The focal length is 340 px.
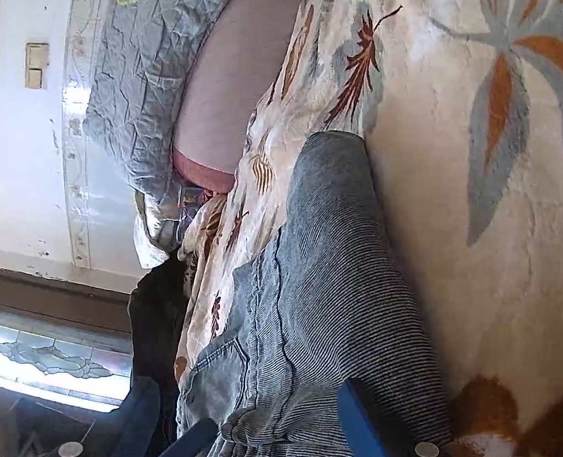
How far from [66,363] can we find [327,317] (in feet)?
4.878

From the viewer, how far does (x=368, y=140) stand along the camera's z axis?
0.211 meters

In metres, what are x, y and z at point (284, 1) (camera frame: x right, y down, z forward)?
(0.018, -0.438, 0.549)

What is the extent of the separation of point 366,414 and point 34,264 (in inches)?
71.14

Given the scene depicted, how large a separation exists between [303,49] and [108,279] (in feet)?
4.842

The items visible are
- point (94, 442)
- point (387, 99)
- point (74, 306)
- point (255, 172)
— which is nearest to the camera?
point (94, 442)

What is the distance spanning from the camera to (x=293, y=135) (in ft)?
1.107

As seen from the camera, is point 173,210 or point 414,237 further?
point 173,210

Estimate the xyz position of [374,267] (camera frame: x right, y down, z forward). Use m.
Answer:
(0.039, 0.015, 0.138)

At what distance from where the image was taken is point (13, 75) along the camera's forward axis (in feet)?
2.640

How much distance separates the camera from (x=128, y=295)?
4.929 feet

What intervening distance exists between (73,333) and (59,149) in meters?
0.820

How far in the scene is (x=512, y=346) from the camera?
82 millimetres

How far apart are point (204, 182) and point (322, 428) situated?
2.567 ft

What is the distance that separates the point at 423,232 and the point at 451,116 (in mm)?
56

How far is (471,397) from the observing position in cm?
9.0

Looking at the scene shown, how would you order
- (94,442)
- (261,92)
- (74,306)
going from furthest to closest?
(74,306) > (261,92) > (94,442)

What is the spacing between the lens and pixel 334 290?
146mm

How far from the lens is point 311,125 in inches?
12.52

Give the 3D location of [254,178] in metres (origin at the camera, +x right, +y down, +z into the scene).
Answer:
(-0.042, -0.079, 0.536)

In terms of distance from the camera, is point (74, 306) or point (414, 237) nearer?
point (414, 237)

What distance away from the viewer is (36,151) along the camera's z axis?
3.371ft

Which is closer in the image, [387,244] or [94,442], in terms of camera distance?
[94,442]
